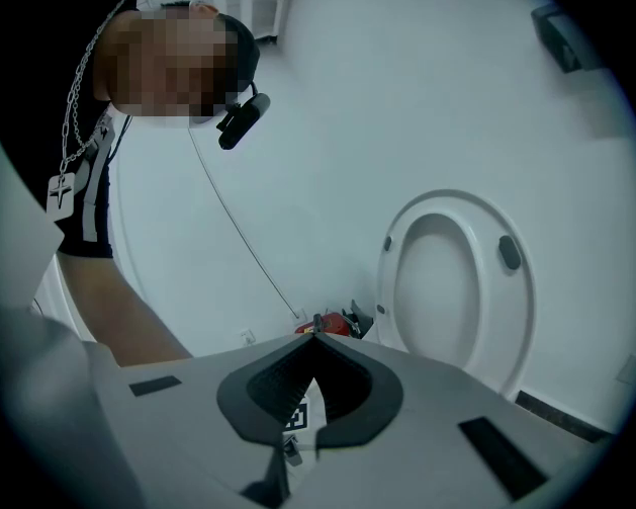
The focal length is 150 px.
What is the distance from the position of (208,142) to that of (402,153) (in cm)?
98.9

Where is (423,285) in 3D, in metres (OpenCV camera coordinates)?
(0.225, 0.067, 0.285)

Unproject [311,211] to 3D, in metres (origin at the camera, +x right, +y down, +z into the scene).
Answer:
(-0.034, -0.234, 0.823)

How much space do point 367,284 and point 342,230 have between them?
38.8 centimetres

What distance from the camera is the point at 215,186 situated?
68.5 centimetres

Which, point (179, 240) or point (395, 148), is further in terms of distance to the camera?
point (179, 240)

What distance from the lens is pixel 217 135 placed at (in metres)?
0.651

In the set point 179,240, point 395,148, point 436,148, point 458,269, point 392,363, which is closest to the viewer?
point 392,363

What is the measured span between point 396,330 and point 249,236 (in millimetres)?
751

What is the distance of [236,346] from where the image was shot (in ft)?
2.538

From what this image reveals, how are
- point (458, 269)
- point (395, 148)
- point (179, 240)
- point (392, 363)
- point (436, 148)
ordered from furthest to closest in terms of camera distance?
point (179, 240) > point (395, 148) > point (436, 148) > point (458, 269) > point (392, 363)

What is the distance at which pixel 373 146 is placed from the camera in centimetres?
60.4

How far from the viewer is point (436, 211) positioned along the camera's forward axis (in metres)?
0.217

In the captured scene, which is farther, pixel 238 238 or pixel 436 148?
pixel 238 238

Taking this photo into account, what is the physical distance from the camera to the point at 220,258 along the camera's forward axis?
72.4 cm

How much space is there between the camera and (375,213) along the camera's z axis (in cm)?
80.1

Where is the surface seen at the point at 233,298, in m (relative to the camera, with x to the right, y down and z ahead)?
(-0.462, 0.235, 0.753)

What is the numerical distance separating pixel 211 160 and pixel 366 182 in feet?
2.796

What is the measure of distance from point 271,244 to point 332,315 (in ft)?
1.528

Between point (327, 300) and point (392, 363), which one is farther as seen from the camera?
point (327, 300)

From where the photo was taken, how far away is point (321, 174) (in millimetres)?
817

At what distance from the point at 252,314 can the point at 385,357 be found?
34.24 inches

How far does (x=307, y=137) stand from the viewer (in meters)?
0.778
